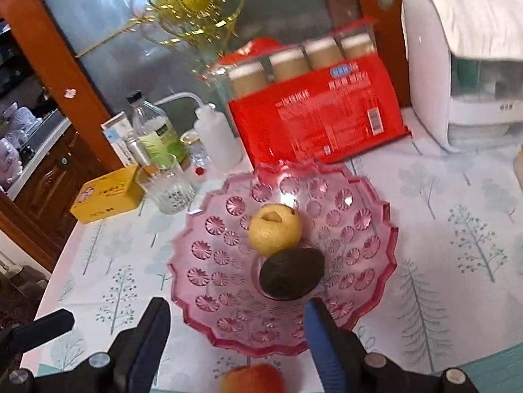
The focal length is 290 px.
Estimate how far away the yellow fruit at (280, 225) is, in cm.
36.6
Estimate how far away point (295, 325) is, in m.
0.293
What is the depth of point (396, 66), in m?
0.459
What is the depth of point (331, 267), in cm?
35.2
